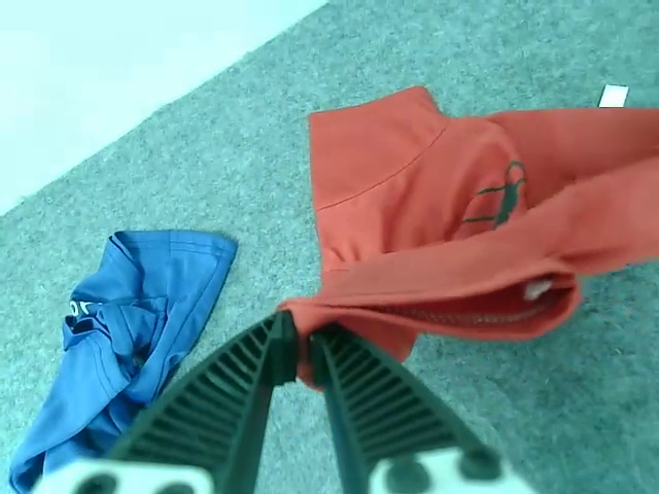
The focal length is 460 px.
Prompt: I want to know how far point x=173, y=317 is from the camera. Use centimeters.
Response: 36.9 centimetres.

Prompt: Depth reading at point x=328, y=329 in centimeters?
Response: 12.5 centimetres.

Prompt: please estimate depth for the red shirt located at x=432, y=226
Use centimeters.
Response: 33.7 centimetres.

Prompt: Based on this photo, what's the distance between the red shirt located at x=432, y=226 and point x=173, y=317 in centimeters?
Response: 21.3 centimetres.

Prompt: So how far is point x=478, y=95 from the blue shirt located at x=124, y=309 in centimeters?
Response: 33.2 centimetres.

